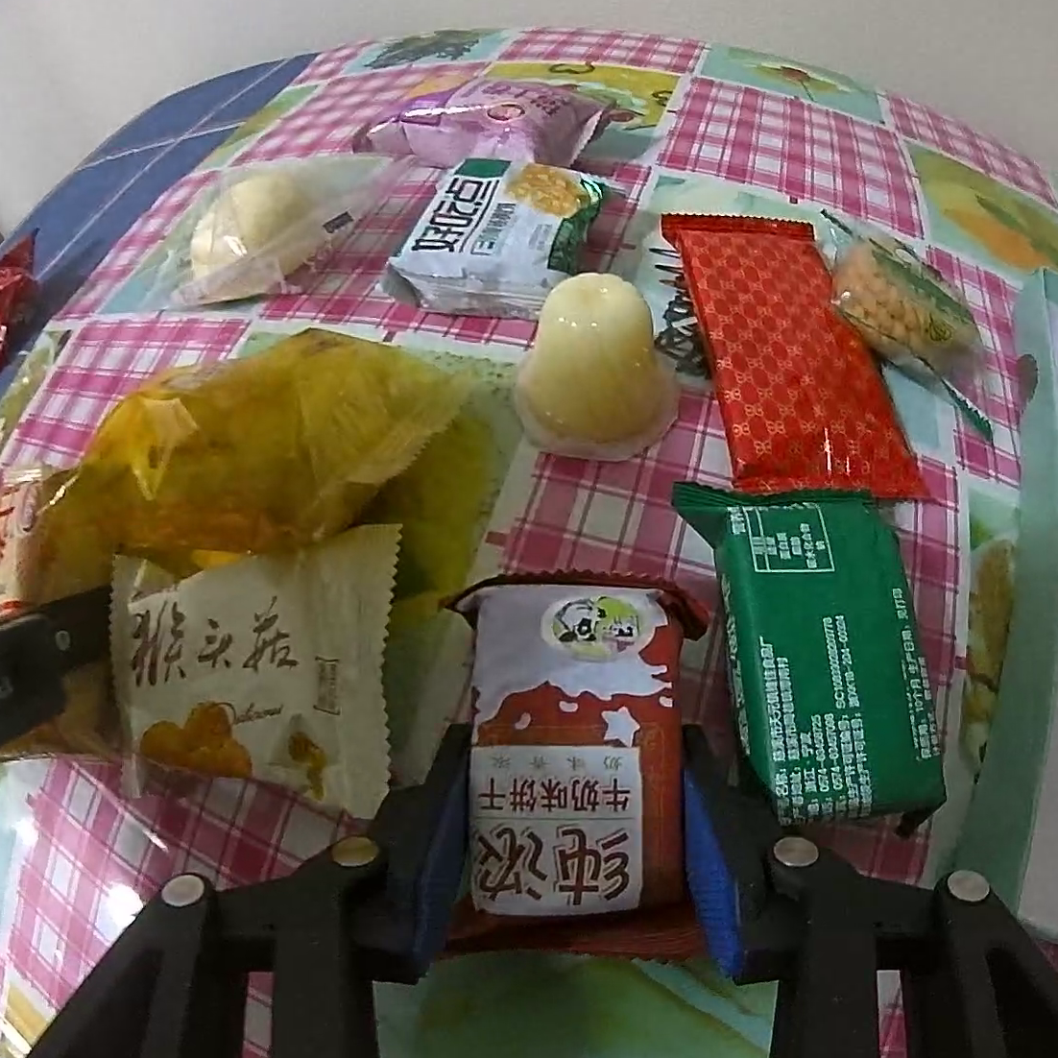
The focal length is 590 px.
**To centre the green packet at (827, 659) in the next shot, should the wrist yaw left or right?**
Right.

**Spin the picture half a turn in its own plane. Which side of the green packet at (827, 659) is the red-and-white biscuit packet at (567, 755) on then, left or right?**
Right.

